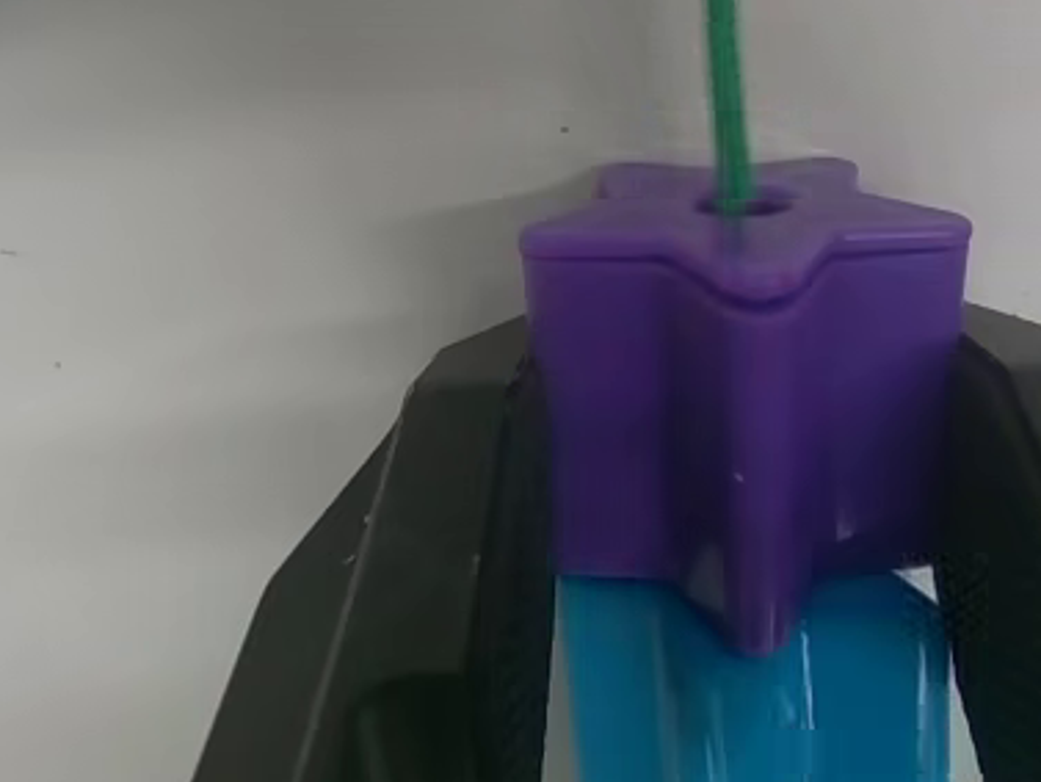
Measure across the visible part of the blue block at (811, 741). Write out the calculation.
Real span ≈ 3.3 cm
Opposite edges: (576, 747), (949, 738)
Span in the image = √((949 − 576)² + (747 − 738)²) = 373 px
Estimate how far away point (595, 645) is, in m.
0.093
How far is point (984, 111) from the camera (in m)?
0.103
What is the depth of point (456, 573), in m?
0.062
